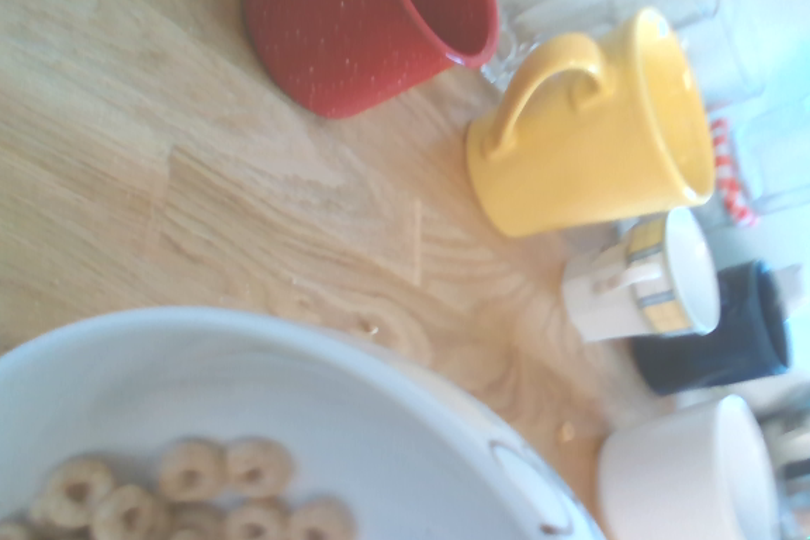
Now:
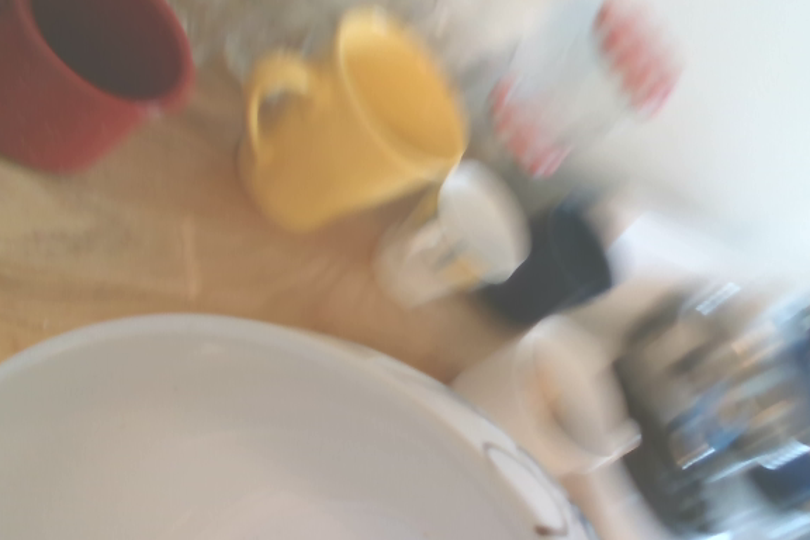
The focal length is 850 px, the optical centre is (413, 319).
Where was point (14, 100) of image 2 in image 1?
[325, 23]
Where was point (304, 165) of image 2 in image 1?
[553, 167]
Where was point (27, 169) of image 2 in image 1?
[295, 104]
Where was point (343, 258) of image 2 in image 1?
[537, 275]
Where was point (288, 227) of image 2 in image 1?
[498, 230]
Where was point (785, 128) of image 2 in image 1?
out of view
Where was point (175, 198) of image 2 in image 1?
[411, 173]
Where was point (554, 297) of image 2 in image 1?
[722, 364]
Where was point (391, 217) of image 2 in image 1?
[577, 242]
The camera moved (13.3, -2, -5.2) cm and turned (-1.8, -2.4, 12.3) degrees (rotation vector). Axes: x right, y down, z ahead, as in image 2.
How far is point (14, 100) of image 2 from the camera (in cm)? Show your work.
Same point in image 1: (325, 23)
Lens distortion: small
Corrected for the turn = (325, 23) rotated by (1.8, 2.4, -12.3) degrees = (296, 17)
Disparity in x = 296 - 14 = 282 px
Pixels from centre = 296 - 413 = -117 px
Depth = (focal length * move right - pixels from centre * move ahead) / disparity = (850 * 13.3 - (-117) * (-5.2)) / 282 = (11305 - 608.4) / 282 = 10696.6 / 282 = 37.9 cm
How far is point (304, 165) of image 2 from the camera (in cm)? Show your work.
Same point in image 1: (553, 167)
Lens distortion: small
Corrected for the turn = (553, 167) rotated by (1.8, 2.4, -12.3) degrees = (552, 108)
Disparity in x = 552 - 304 = 248 px
Pixels from centre = 552 - 413 = 139 px
Depth = (focal length * move right - pixels from centre * move ahead) / disparity = (850 * 13.3 - 139 * (-5.2)) / 248 = (11305 - (-722.8)) / 248 = 12027.8 / 248 = 48.5 cm
